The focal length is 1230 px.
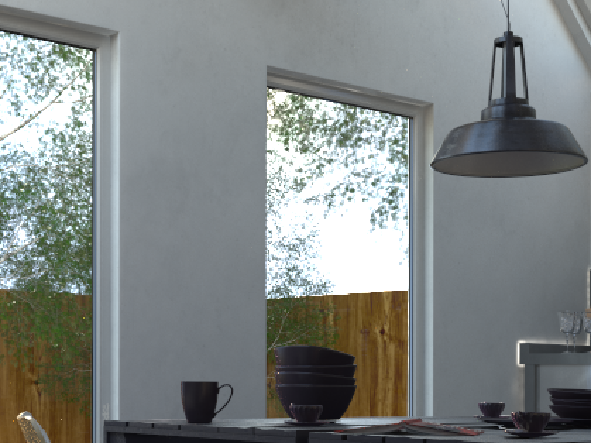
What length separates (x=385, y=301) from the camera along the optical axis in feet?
17.6

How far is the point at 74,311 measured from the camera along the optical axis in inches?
168

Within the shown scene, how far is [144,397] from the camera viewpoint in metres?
4.33

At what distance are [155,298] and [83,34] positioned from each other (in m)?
0.95

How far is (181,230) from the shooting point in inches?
178

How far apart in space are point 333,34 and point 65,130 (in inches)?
52.8

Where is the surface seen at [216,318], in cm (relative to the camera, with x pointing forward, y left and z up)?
(460, 30, -36)

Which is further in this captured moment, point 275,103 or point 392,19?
point 392,19

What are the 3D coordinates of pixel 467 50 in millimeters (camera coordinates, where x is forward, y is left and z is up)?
(5755, -771, 752)

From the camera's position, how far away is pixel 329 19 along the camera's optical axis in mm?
5159

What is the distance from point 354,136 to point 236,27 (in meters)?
0.79

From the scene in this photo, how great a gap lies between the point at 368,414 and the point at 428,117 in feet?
4.39

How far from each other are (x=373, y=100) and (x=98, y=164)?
4.79 feet

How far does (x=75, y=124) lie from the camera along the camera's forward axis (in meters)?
4.36

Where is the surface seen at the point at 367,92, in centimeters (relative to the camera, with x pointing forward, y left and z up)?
(534, -30, 53)

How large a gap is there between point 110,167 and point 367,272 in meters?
1.37

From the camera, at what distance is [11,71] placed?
4208 millimetres

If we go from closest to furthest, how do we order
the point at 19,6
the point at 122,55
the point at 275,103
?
the point at 19,6 → the point at 122,55 → the point at 275,103

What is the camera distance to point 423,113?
5.60m

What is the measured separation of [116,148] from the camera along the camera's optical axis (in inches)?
173

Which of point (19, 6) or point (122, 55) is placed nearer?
point (19, 6)

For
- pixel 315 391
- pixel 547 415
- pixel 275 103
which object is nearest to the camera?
pixel 547 415

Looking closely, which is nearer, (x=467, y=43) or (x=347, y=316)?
(x=347, y=316)
